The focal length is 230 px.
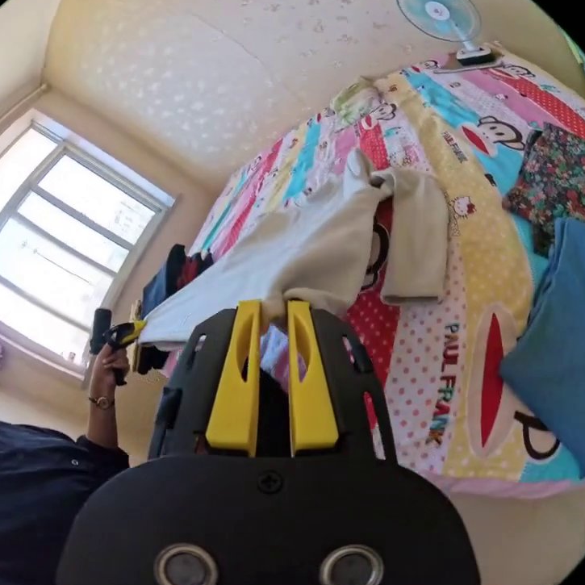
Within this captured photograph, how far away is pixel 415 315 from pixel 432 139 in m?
0.475

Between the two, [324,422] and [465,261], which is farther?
[465,261]

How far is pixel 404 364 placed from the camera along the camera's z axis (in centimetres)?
28.2

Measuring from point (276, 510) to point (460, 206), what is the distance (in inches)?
18.42

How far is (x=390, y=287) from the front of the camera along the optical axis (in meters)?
0.320

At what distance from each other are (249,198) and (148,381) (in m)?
1.585

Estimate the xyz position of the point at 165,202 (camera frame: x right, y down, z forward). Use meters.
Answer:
(-1.139, -0.844, 1.788)

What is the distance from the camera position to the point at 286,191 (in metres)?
0.835

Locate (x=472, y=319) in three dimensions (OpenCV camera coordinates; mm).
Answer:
(240, 31, 247)

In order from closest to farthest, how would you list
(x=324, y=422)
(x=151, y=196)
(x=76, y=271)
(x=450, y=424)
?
1. (x=324, y=422)
2. (x=450, y=424)
3. (x=76, y=271)
4. (x=151, y=196)

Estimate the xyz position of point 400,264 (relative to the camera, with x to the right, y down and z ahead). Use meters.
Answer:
(0.166, -0.045, 0.328)

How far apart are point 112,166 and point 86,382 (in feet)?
6.015

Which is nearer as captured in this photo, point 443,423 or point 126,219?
point 443,423

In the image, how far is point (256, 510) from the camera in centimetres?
3.5

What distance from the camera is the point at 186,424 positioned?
0.056 metres

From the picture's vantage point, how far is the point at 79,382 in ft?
3.593

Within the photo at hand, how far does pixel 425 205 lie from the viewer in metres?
0.355

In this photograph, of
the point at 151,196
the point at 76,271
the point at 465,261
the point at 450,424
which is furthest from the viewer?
the point at 151,196

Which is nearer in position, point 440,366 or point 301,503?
point 301,503

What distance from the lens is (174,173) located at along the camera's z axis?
1724 millimetres

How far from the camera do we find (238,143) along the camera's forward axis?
4.725 feet

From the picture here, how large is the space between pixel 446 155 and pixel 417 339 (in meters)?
0.423

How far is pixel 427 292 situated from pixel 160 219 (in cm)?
197.6
